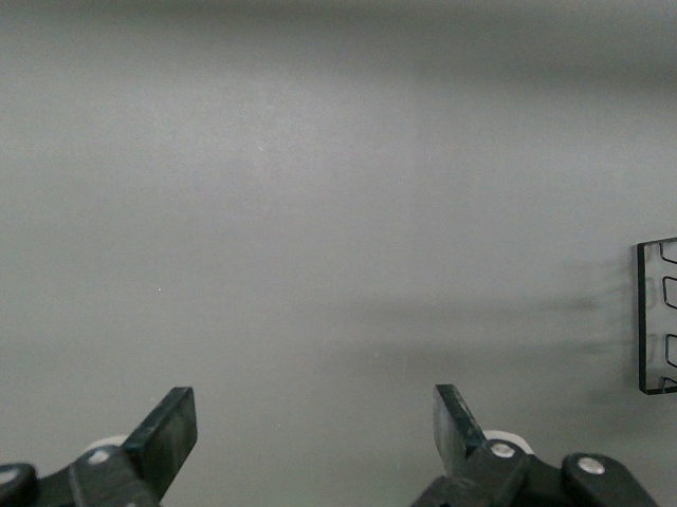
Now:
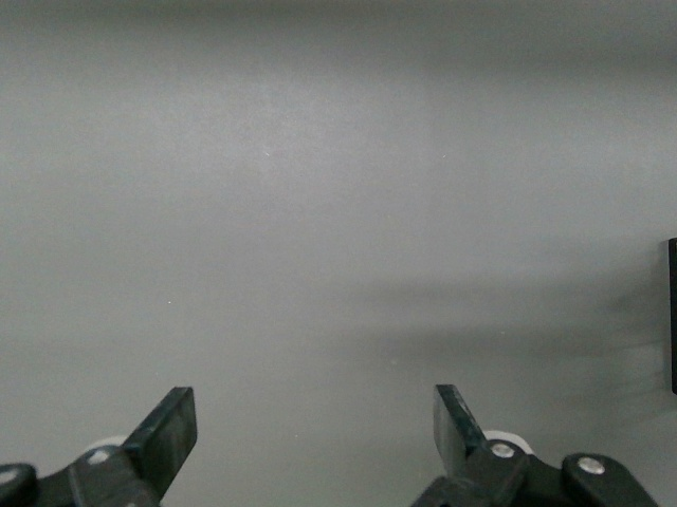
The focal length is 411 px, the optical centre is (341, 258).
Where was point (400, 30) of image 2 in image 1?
[391, 36]
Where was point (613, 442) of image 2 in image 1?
[582, 436]
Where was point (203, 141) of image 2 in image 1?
[199, 133]
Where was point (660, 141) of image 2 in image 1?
[631, 151]
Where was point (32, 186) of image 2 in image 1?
[28, 170]
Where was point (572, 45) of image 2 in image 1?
[552, 58]
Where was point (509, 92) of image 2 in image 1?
[492, 99]
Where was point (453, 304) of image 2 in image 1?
[434, 299]
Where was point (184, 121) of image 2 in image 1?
[181, 114]
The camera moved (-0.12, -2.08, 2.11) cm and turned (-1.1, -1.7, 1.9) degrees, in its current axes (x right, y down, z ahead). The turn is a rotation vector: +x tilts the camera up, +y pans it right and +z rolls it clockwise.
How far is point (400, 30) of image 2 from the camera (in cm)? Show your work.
Match in image 1: (391, 36)
Lens distortion: small
Without the rotation = (391, 36) rotated by (1.1, 1.7, -1.9) degrees = (396, 23)
Shift in y = 23 - 30 = -7 px, too small to triangulate
Estimated depth: about 51.1 cm
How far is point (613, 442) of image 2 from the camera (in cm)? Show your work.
Match in image 1: (582, 436)
Lens distortion: small
Without the rotation = (582, 436) rotated by (1.1, 1.7, -1.9) degrees = (602, 422)
Shift in y = 422 - 442 = -20 px
Pixels from centre = 422 - 258 = 164 px
Depth = (focal length * move down - pixels from centre * move ahead) / shift = (411 * (-2.08) - 164 * 2.11) / (-20) = (-854.88 - 346.04) / (-20) = -1200.92 / (-20) = 60.0 cm
